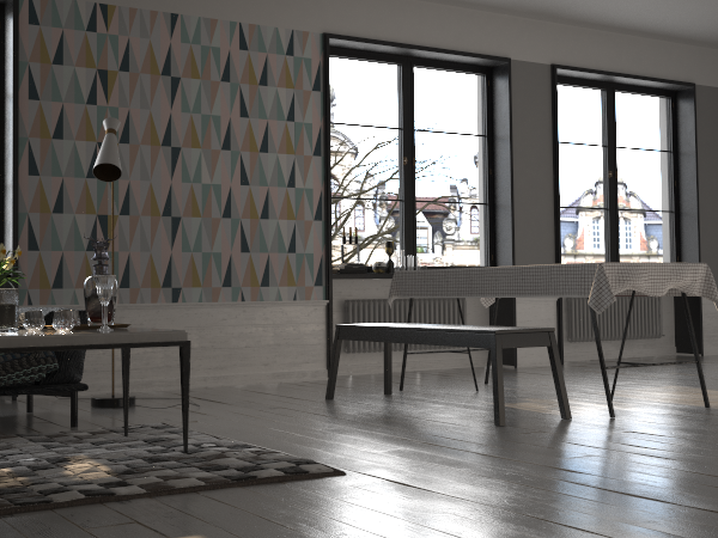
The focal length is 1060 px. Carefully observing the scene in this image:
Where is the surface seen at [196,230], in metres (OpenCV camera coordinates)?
(-1.14, -0.27, 7.43)

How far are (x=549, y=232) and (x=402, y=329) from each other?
3674 millimetres

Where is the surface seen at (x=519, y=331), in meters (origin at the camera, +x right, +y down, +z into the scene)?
(0.79, 0.31, 5.23)

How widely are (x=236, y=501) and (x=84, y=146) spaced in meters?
4.25

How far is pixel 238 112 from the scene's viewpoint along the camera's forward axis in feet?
25.0

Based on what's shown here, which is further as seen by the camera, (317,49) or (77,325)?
(317,49)

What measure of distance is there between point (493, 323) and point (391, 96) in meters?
39.2

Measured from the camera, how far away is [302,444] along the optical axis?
458 centimetres

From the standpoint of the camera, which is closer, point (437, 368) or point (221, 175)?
point (221, 175)

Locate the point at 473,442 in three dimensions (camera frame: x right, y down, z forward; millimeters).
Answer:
(489, 744, 4547)

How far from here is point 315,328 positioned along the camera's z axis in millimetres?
7907

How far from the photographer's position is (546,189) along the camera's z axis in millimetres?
9152

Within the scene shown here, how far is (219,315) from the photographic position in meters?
7.50

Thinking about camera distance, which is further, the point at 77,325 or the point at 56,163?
the point at 56,163

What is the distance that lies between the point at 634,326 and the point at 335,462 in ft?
21.1

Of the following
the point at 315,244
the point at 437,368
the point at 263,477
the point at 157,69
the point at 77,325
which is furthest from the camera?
the point at 437,368

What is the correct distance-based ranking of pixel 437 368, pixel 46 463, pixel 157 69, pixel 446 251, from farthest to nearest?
pixel 446 251 > pixel 437 368 > pixel 157 69 > pixel 46 463

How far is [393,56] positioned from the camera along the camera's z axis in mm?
8589

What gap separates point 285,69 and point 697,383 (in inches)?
145

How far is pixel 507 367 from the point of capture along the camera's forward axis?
892 cm

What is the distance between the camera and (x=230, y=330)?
754 centimetres

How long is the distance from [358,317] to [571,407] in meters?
2.79

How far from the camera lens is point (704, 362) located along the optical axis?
9.15 metres
